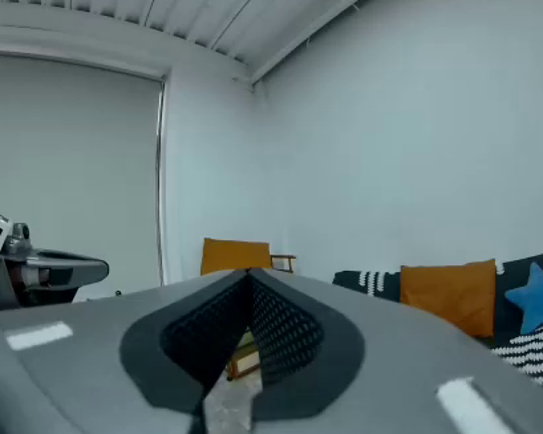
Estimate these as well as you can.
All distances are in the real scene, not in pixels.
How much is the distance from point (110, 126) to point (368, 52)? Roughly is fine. 2.2 m
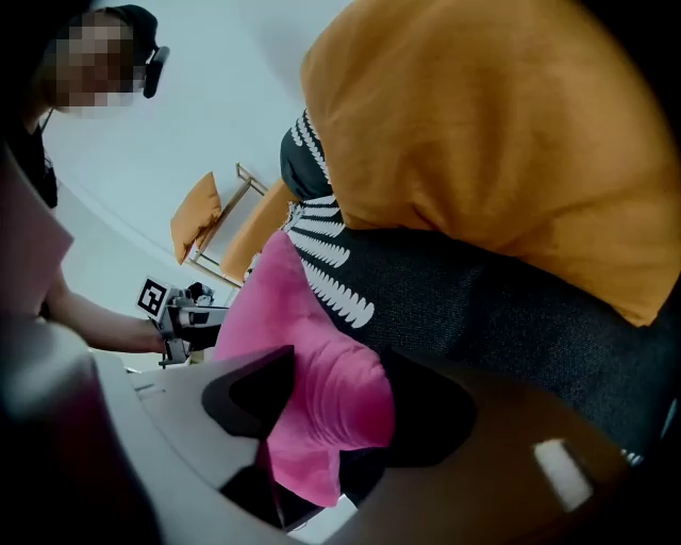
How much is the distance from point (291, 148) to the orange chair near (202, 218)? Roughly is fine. 0.7 m
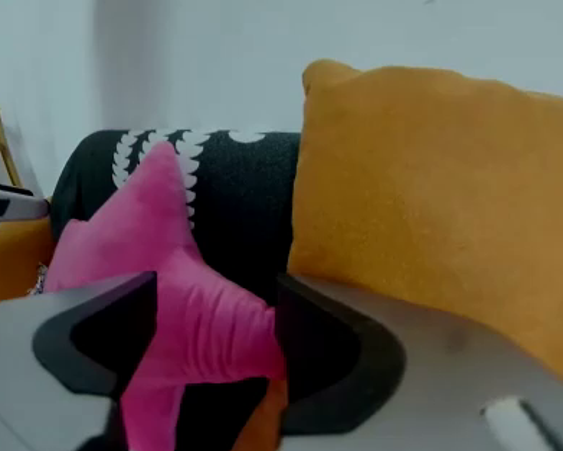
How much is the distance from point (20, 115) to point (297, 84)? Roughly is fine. 1.0 m
